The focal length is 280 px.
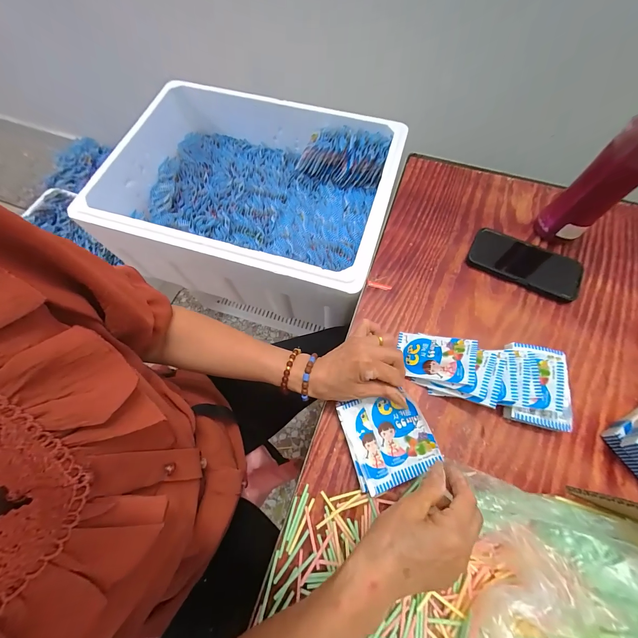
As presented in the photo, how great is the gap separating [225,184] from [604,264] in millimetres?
766

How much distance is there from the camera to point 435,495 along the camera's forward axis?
0.893 ft

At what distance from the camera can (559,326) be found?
0.426 meters

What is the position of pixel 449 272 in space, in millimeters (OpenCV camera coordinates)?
(217, -77, 472)

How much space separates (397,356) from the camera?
1.158 ft

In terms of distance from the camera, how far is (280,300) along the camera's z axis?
0.600 meters

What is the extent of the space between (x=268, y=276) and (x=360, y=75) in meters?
0.474

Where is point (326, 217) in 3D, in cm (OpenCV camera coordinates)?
(1.8, -23.6, 66.1)

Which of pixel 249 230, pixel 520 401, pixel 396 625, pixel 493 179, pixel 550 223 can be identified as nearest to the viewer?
pixel 396 625

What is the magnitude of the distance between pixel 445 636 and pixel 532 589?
113 mm

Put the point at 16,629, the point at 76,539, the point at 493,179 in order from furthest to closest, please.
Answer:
the point at 493,179
the point at 76,539
the point at 16,629

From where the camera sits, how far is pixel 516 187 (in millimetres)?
538

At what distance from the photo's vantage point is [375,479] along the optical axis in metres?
0.335

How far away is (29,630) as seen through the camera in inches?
5.74

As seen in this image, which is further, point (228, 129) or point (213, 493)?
point (228, 129)

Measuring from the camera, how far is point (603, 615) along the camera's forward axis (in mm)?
244

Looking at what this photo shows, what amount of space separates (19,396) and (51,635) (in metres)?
0.130

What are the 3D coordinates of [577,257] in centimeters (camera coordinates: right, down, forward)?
(42.9, -10.2, 47.1)

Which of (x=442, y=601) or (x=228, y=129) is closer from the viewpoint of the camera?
(x=442, y=601)

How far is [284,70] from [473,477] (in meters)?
0.748

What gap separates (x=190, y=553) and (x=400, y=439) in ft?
0.925

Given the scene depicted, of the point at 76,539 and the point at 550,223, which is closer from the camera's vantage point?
the point at 76,539

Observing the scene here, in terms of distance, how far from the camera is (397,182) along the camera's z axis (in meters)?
0.545
